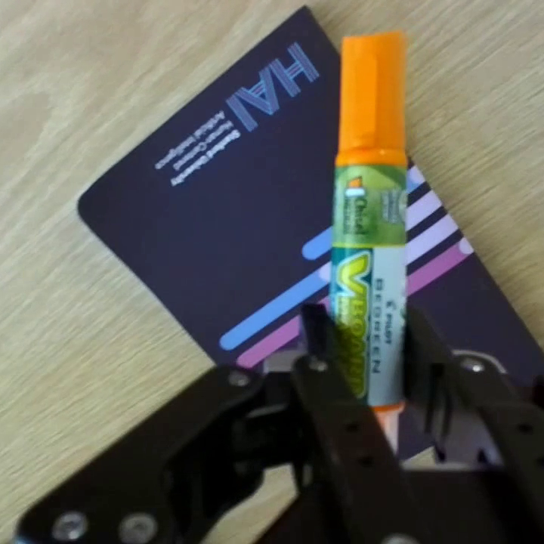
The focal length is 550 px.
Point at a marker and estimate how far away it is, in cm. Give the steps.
Position in the image: (368, 273)
Edge pixels: (333, 239), (405, 241)
Span in the image = sqrt((405 - 333)^2 + (241 - 239)^2) = 72 px
Real span ≈ 2.0 cm
Depth = focal length * real span / span in the image = 550 * 2.0 / 72 = 15.3 cm
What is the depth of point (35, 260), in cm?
27.5
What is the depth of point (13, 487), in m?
0.330
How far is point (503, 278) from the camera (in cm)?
27.0
